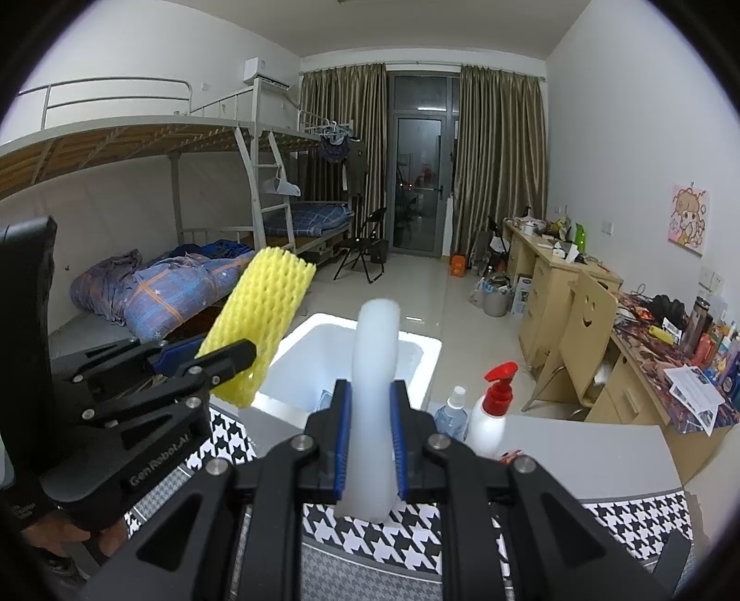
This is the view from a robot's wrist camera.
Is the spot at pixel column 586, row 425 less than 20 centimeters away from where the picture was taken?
nope
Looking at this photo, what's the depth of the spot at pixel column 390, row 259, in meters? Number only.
3.71
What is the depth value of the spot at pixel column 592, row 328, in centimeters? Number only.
82
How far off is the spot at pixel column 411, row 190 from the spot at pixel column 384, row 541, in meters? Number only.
3.86
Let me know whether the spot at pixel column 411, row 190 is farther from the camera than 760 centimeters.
nope
